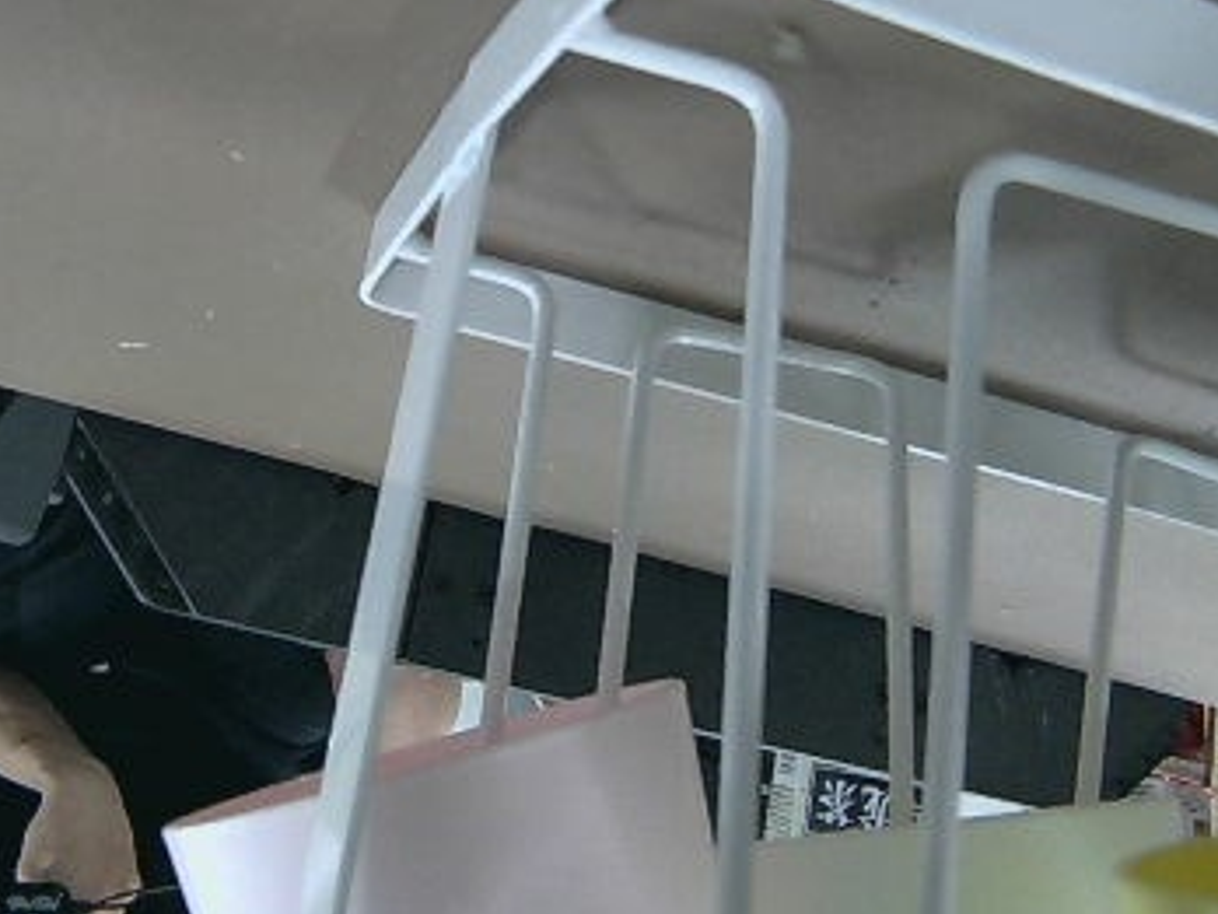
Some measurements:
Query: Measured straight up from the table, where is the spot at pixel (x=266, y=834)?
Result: ~9.6 cm
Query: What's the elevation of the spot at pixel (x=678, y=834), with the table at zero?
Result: ~8.7 cm
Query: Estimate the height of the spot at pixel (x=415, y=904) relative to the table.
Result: ~10.0 cm
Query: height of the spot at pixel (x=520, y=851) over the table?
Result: ~9.2 cm
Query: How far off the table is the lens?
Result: ~9.7 cm
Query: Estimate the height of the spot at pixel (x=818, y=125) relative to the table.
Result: ~0.0 cm
